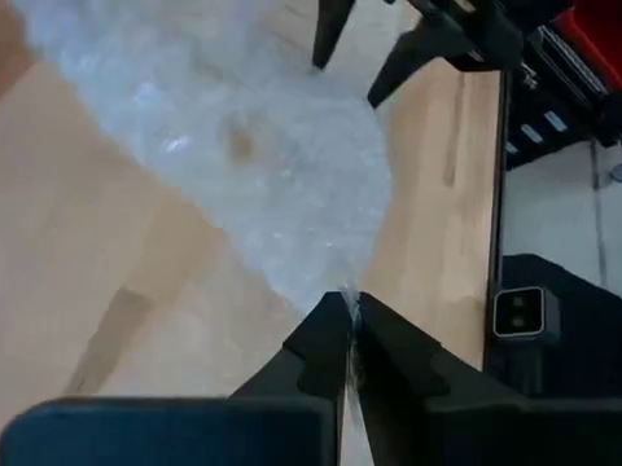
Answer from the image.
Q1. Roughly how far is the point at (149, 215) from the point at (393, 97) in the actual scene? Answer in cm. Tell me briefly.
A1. Straight-line distance, the point at (149, 215) to the point at (393, 97): 26.1 centimeters.

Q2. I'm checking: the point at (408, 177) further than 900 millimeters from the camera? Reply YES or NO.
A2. NO.

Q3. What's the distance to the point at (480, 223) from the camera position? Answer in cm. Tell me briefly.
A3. In this image, the depth of the point at (480, 223) is roughly 41.8 centimeters.

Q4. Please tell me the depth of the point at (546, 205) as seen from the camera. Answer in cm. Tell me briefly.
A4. The point at (546, 205) has a depth from the camera of 204.4 centimeters.

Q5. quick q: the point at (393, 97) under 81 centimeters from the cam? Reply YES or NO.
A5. YES.

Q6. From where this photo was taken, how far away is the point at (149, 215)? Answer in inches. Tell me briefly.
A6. Along the camera's viewing axis, the point at (149, 215) is 9.1 inches out.

